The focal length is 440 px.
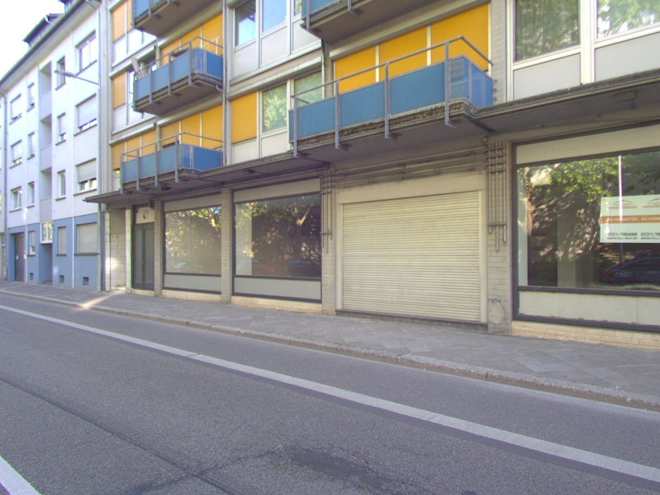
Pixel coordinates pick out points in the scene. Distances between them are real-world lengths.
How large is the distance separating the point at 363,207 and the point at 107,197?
10.9 m

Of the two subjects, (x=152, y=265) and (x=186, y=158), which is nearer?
(x=186, y=158)

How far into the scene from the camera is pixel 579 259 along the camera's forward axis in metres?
12.1

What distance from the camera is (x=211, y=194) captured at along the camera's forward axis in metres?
13.6

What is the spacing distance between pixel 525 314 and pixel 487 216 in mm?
1816

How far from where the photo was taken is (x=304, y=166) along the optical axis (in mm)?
10912

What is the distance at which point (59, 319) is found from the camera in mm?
11492

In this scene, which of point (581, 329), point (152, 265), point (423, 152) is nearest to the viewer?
point (581, 329)

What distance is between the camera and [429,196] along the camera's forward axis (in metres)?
9.01

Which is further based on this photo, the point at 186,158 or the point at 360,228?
the point at 186,158

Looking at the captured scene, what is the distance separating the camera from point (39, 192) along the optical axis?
24144 mm

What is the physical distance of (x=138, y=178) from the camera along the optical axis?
1365 centimetres

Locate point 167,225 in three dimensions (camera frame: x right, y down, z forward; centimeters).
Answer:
(-589, -77, 1575)

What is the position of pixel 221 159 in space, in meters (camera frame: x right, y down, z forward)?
(-3.25, -2.58, 13.16)

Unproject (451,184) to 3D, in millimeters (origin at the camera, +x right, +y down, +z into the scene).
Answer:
(2363, -1188, 8701)

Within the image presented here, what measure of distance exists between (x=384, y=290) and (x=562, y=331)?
11.5 ft

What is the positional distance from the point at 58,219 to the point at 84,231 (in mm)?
3076

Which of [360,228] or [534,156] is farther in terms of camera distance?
[360,228]

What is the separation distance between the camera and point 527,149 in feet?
25.8

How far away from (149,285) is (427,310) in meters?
11.2

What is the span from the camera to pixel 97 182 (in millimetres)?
21880

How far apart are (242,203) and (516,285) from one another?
7.73 meters

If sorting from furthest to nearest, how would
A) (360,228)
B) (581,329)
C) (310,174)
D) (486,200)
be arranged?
(310,174) > (360,228) > (486,200) > (581,329)
